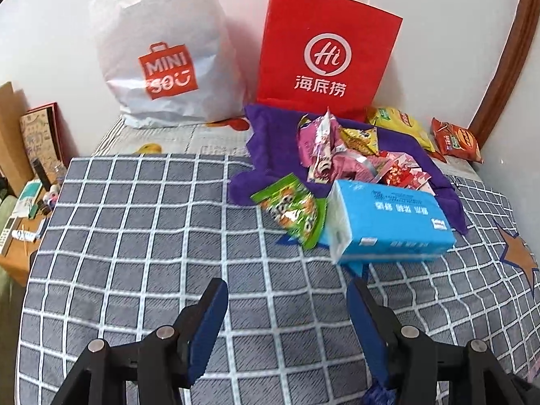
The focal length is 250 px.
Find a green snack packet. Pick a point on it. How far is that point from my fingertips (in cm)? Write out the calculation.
Where the fingertips would meet: at (286, 285), depth ~ 13.1 cm
Green snack packet: at (287, 200), depth ~ 26.9 cm
Ahead = object depth - fingertip depth = 26.9 - 13.1 = 13.8 cm
Right of the fingertips ~ 0.1 cm
Down from the fingertips ~ -5.6 cm
Total distance = sqrt(ahead**2 + right**2 + down**2) = sqrt(13.8**2 + 0.1**2 + (-5.6)**2) = 14.9 cm
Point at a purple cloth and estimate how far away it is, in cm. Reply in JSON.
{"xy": [272, 147], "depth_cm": 36.1}
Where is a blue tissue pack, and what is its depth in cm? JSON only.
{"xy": [373, 222], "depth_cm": 24.9}
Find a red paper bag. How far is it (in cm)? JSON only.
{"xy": [326, 46], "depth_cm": 35.3}
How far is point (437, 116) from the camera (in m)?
0.598
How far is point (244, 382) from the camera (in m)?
0.177
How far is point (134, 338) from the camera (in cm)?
17.7
